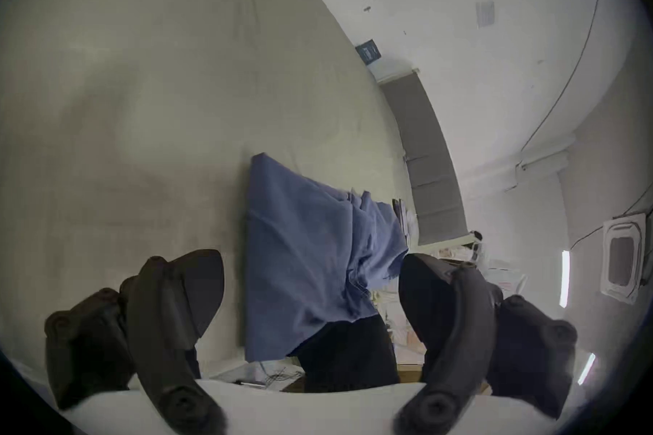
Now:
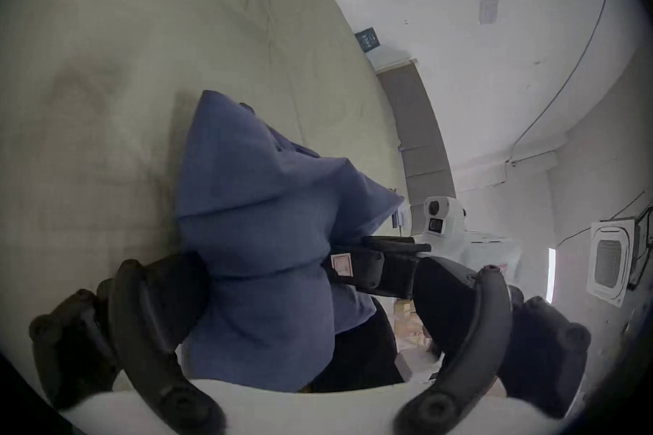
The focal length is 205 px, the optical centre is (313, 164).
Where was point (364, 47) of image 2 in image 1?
[365, 60]
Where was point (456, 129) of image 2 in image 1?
[463, 136]
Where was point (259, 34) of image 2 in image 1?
[250, 64]
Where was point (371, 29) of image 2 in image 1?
[371, 42]
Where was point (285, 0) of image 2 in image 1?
[277, 26]
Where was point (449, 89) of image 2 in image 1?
[453, 96]
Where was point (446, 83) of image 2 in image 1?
[450, 90]
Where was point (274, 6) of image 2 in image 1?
[265, 34]
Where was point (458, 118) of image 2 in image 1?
[464, 124]
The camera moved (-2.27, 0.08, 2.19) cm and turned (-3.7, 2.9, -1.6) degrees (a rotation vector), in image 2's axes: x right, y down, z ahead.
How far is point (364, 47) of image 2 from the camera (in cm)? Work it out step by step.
Same point in image 1: (365, 60)
Lens distortion: too large to triangulate
Depth: about 121.6 cm
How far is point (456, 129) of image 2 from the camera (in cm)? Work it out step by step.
Same point in image 1: (463, 136)
Lens distortion: too large to triangulate
Depth: about 239.7 cm
